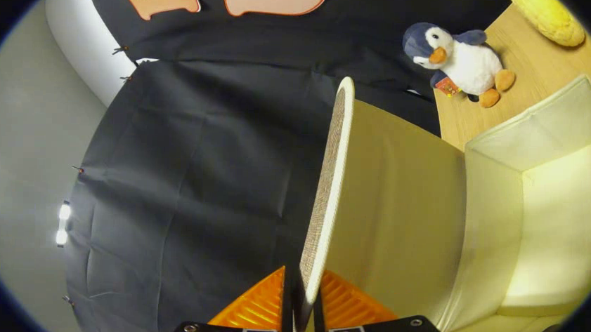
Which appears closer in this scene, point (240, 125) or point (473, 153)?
point (473, 153)

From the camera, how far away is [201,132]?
32.10 inches

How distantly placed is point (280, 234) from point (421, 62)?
659mm

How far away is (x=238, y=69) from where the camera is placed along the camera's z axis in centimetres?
85.2

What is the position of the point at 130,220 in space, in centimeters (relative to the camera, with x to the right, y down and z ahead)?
(-62.7, 22.8, 68.8)

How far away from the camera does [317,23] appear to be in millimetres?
616

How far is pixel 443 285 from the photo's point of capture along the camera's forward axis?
15.8cm

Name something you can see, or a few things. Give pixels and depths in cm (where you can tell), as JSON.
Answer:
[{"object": "plush penguin", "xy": [462, 62], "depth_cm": 29.2}, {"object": "wooden tabletop", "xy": [528, 86]}, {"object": "cream storage box", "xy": [561, 220]}, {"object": "grey wall", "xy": [27, 142]}, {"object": "storage box lid", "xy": [398, 206]}]

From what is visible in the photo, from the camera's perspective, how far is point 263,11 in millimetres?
576

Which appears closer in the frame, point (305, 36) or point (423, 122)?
point (305, 36)

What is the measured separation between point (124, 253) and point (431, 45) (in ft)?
3.73

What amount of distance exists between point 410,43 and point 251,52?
68.8cm

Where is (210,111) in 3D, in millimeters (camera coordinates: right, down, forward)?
(-336, -249, 846)

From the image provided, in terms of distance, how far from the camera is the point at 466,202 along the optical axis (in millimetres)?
194

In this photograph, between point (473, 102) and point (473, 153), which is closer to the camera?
point (473, 153)

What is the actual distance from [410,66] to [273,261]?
3.068 ft

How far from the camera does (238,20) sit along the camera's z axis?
0.63 metres

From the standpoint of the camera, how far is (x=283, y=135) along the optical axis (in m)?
0.82
